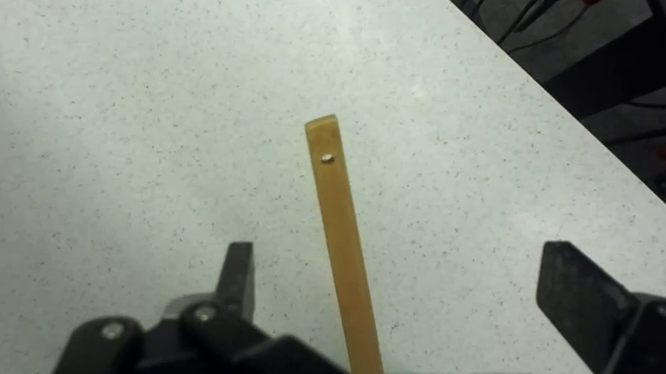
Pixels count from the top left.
[INFO] the point at (472, 167) camera distance (meters): 0.357
[INFO] deeper of the point at (633, 366) and the point at (84, 290): point at (84, 290)
[INFO] depth reading for the point at (633, 287) (meters): 0.352
[INFO] estimated depth of the point at (37, 348) (meters): 0.344
